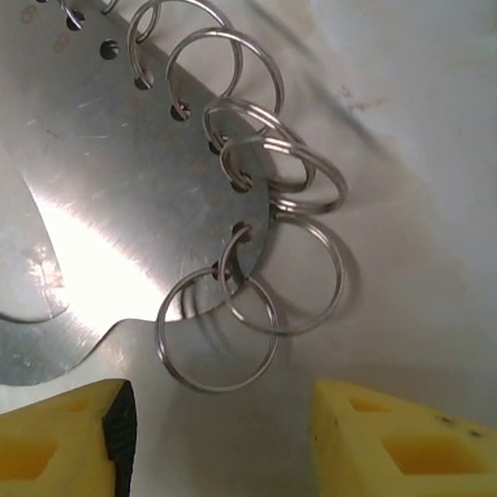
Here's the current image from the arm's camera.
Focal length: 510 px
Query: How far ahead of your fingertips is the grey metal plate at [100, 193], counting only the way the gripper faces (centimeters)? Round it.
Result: 3
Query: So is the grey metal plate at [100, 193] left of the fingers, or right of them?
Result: left
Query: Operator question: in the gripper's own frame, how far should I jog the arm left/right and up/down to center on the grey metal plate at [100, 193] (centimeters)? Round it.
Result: left by 2, then up by 3
